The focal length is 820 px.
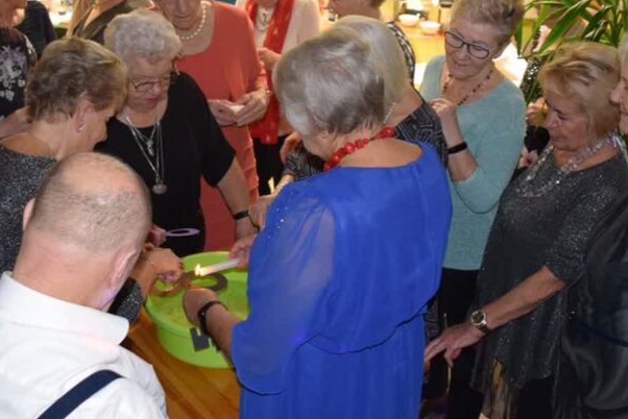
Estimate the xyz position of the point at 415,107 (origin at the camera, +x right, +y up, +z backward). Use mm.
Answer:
(308, 309, -2472)

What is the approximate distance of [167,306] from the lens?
7.53 ft

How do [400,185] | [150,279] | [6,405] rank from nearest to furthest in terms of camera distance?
[6,405], [400,185], [150,279]

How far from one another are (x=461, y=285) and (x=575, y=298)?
2.05 feet

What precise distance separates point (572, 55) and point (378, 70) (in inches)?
36.3

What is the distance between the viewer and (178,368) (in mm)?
2199

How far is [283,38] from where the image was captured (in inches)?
163

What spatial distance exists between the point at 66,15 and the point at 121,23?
365cm

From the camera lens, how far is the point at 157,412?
138cm

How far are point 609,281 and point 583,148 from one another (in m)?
0.47

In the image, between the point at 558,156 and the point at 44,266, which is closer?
the point at 44,266

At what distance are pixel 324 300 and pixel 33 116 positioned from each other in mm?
935

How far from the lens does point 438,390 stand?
334 cm

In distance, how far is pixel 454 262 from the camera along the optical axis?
288cm

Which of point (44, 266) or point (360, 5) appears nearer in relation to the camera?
point (44, 266)

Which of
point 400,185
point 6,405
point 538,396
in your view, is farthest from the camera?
point 538,396

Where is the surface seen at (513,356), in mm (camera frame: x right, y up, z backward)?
(642, -472, -2694)

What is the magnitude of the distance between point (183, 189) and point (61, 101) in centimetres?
75

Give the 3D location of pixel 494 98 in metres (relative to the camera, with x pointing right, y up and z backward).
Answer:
(0.61, 0.38, -2.75)

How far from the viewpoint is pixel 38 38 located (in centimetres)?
356

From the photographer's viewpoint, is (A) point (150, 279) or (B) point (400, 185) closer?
(B) point (400, 185)

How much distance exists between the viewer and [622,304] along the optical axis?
2146mm

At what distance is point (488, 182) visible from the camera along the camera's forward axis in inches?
106
